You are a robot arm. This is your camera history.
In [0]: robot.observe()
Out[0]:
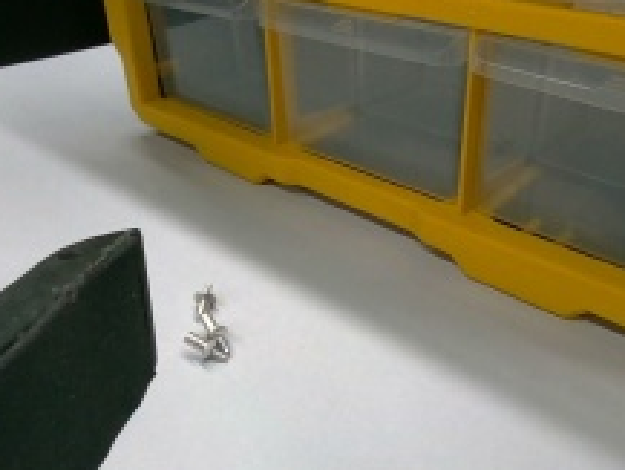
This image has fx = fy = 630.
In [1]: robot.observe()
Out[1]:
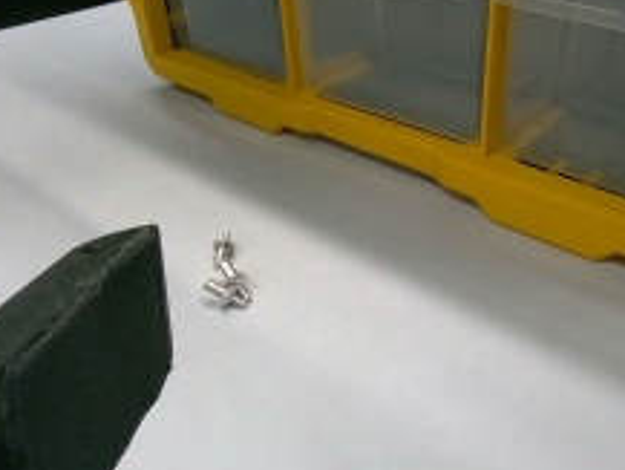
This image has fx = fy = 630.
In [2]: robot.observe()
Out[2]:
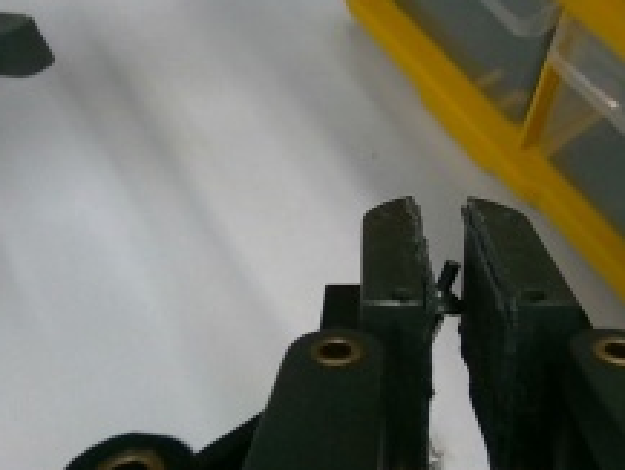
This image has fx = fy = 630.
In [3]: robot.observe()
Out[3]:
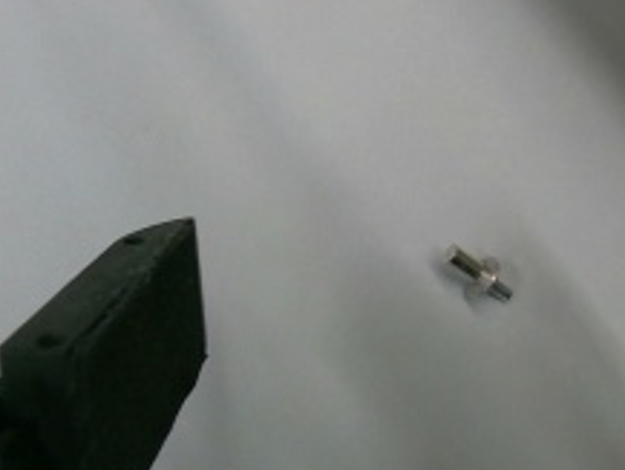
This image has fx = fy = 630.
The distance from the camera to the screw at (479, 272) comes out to 0.126 meters.
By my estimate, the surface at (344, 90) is 0.144 meters from the camera.
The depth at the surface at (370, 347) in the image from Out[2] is 0.069 meters.
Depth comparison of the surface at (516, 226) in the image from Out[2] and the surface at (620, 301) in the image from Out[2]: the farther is the surface at (620, 301) in the image from Out[2].
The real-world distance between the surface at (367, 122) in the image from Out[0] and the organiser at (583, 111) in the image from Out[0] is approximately 0.111 meters.
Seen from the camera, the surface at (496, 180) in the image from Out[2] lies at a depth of 0.290 meters.
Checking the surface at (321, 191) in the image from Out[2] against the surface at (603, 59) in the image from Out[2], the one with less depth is the surface at (603, 59) in the image from Out[2].
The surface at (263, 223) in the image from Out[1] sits 0.281 meters from the camera.
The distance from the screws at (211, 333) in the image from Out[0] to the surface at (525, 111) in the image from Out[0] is 0.150 meters.
